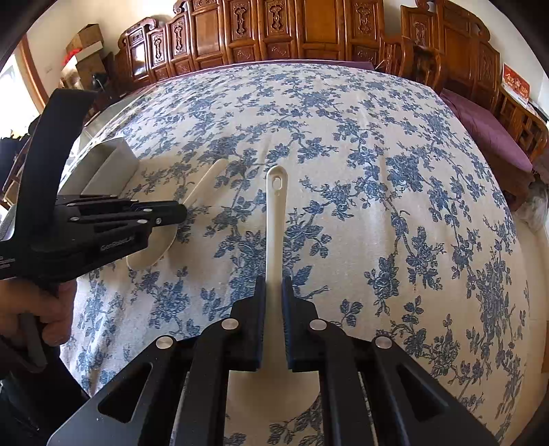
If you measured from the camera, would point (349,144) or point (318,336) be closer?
point (318,336)

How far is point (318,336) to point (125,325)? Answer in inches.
7.0

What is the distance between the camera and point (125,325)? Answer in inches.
5.7

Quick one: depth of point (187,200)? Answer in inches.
8.2

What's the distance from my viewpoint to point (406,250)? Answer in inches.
6.1

